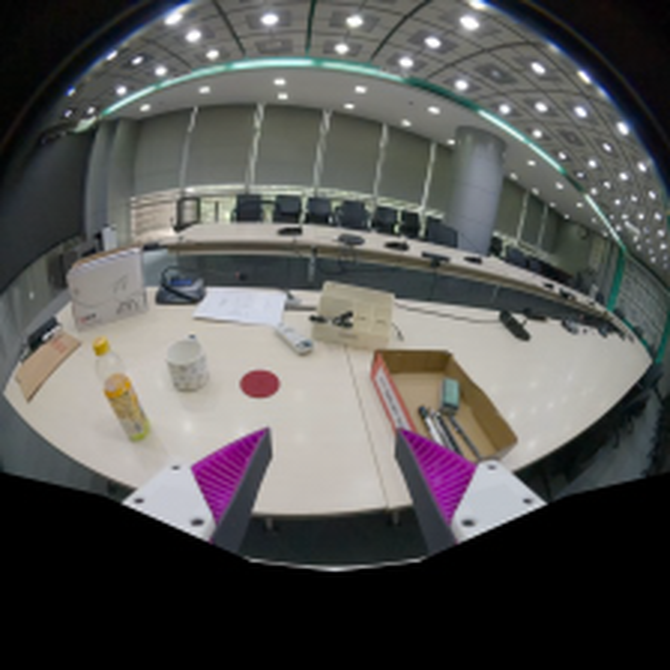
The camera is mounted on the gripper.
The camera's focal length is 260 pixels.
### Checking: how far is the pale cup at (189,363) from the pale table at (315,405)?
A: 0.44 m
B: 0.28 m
B: 0.28 m

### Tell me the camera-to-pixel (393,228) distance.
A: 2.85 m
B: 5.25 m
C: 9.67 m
B: 5.25 m

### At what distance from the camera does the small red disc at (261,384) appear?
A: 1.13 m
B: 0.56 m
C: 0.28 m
B: 0.56 m

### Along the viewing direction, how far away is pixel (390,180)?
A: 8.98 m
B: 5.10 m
B: 5.10 m

